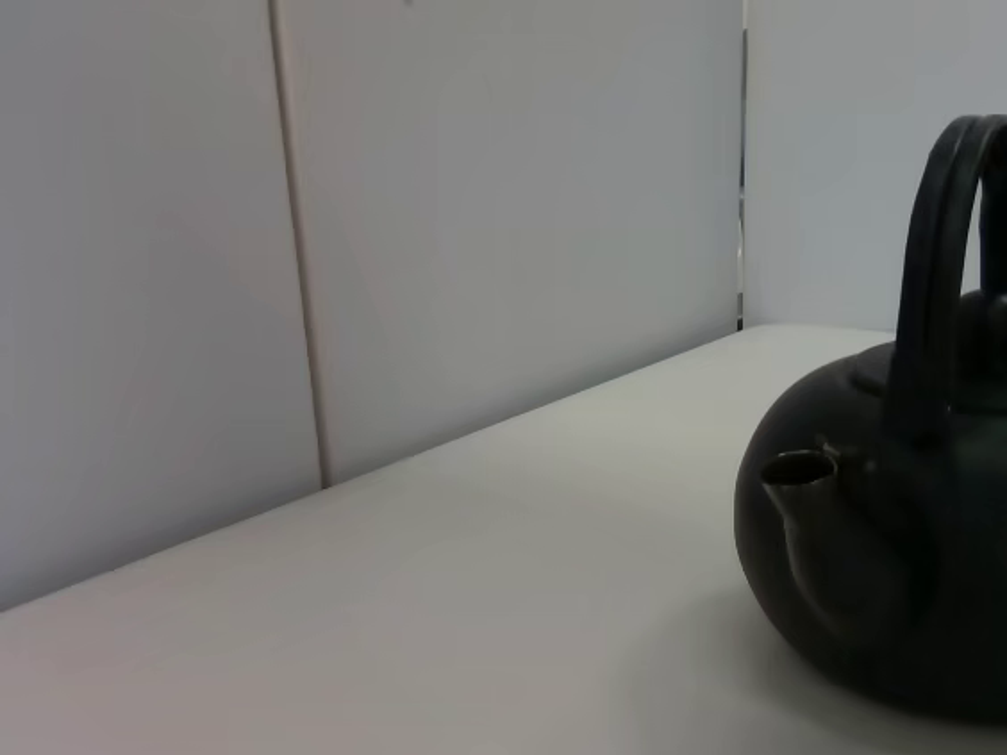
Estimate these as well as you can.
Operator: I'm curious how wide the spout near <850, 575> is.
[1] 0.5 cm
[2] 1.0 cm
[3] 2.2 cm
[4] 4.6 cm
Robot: 3
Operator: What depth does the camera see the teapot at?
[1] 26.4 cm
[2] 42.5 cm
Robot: 1
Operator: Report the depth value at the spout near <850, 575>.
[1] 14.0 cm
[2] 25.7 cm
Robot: 2
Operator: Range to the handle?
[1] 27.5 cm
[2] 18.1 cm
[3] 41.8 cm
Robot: 1
